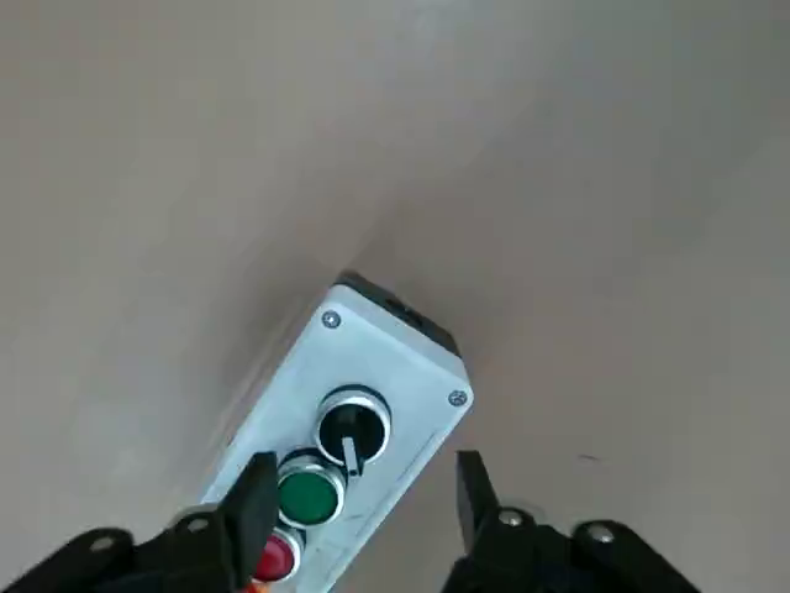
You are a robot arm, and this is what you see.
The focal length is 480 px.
Figure out the distance from the fingertips to the control box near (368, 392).
(A) 18 millimetres
(B) 31 millimetres
B
Would the gripper have to move left or right to meet the large red button?
(A) left
(B) right
A
Quick check: fingertips to the large red button, along the approach axis, how far?
(A) 51 millimetres
(B) 26 millimetres
(C) 71 millimetres
(D) 36 millimetres
B
I'd like to know the vertical offset, gripper frame, from my fingers' line to the large red button.
(A) up 54 millimetres
(B) down 54 millimetres
B
